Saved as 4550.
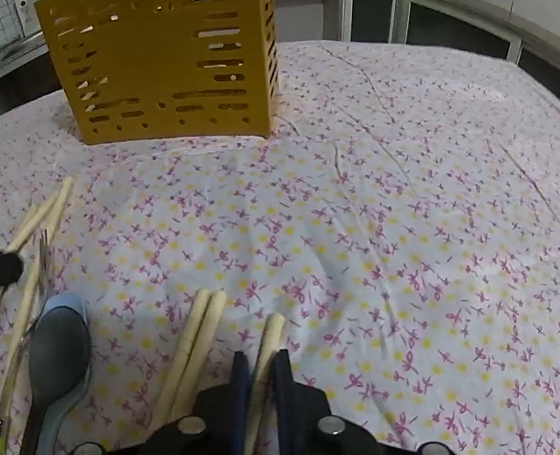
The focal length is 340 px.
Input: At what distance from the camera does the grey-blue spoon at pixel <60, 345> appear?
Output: ~11.4 cm
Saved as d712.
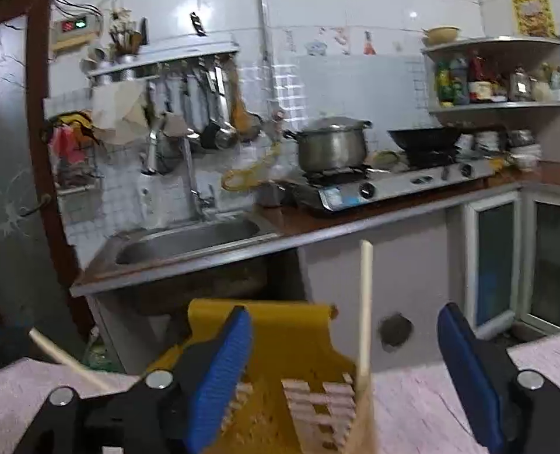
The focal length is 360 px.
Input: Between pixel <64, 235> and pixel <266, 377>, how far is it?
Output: ~138.2 cm
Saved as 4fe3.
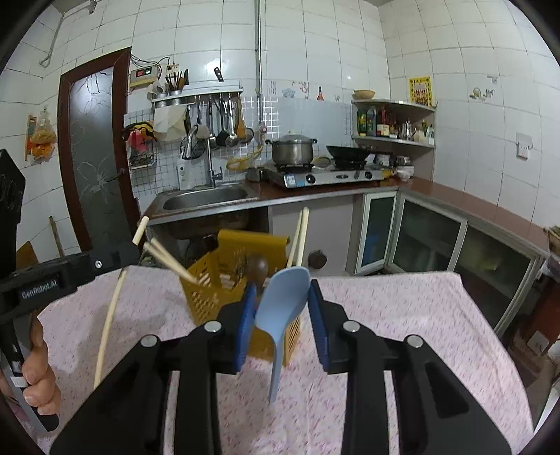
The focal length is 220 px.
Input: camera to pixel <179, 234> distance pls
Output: ~98.3 cm
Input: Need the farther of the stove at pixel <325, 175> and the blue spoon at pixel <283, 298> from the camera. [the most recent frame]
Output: The stove
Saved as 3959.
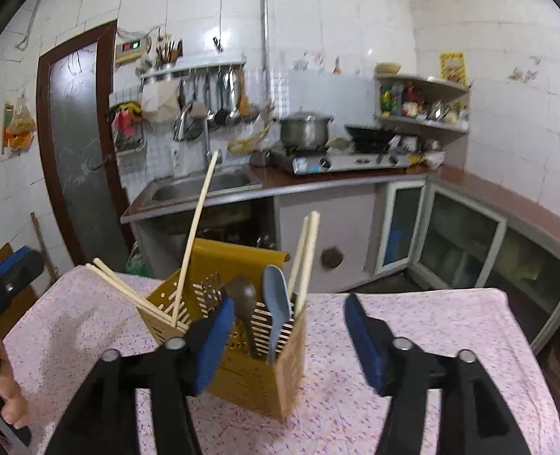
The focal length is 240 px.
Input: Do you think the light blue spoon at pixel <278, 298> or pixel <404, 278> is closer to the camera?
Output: The light blue spoon at pixel <278, 298>
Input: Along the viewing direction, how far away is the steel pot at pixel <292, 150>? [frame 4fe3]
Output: ~113.4 cm
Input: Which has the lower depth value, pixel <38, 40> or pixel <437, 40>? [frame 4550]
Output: Pixel <38, 40>
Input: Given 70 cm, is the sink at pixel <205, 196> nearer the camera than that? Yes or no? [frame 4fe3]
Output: No
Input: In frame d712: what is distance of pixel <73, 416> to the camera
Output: ~6.5 cm
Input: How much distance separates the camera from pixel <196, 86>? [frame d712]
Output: ~125.3 cm
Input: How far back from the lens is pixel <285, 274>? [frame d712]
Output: ~104.8 cm
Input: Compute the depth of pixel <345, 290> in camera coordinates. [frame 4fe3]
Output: ~40.2 cm
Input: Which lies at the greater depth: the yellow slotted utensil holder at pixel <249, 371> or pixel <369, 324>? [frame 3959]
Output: The yellow slotted utensil holder at pixel <249, 371>
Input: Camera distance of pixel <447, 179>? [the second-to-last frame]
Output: ~134.1 cm
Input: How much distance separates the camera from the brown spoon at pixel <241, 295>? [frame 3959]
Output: ~20.4 cm
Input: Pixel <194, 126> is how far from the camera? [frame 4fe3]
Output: ~101.1 cm
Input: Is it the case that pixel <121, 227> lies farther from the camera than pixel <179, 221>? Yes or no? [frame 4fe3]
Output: Yes
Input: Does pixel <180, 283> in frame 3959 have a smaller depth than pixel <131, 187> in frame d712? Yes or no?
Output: Yes
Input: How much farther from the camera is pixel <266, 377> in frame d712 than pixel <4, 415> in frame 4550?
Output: 13.2 cm
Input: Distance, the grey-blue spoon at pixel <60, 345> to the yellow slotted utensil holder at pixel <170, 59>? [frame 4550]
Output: ~17.2 cm
